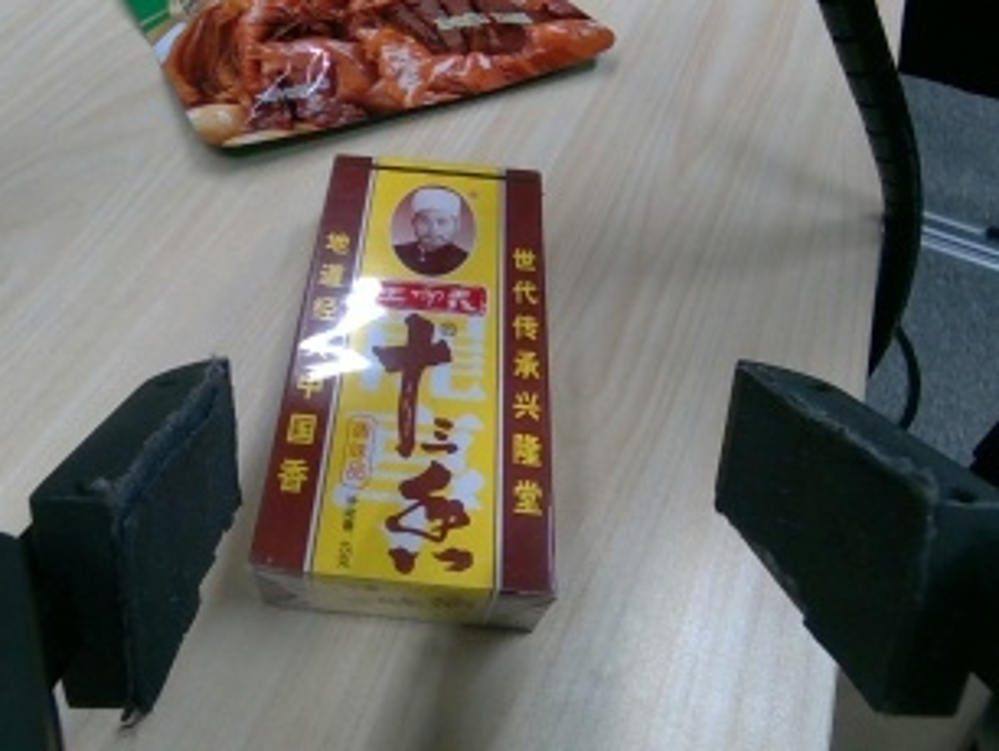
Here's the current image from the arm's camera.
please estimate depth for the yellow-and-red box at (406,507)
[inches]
About 5.5 inches

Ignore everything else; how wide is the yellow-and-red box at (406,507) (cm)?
About 5.6 centimetres

